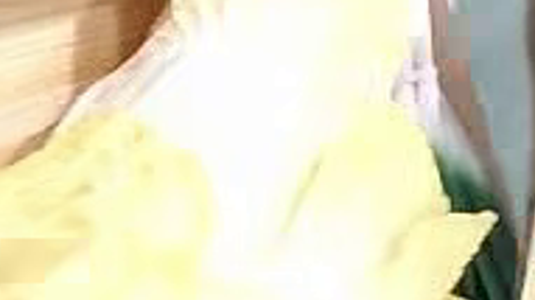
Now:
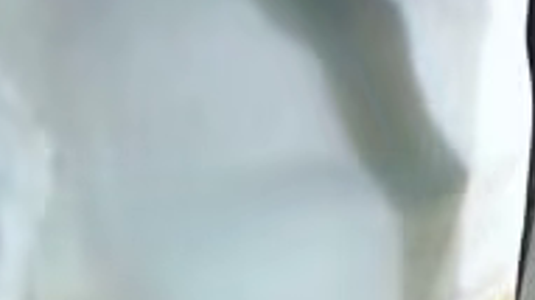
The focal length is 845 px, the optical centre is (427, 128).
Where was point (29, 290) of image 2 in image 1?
out of view
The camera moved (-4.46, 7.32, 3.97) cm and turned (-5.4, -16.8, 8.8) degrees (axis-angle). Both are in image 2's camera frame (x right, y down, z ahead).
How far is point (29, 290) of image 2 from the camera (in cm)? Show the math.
Same point in image 1: out of view, so can't triangulate
Depth ~ 8.6 cm
